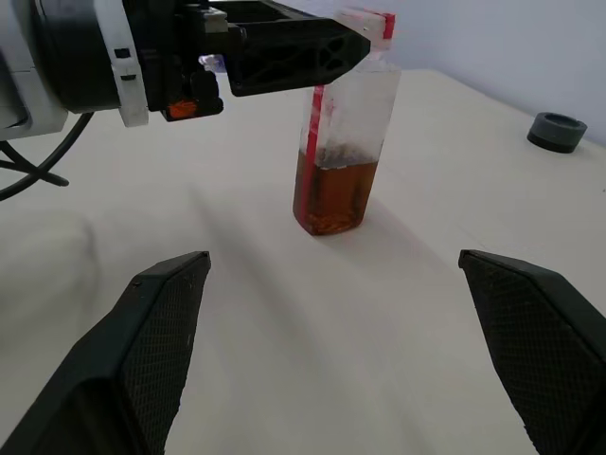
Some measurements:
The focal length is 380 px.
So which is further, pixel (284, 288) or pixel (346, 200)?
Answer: pixel (346, 200)
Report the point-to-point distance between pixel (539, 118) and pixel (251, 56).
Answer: 19.8 inches
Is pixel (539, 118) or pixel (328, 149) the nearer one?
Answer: pixel (328, 149)
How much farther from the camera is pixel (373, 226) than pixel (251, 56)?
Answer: 6.8 inches
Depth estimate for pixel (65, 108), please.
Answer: 6.1 inches
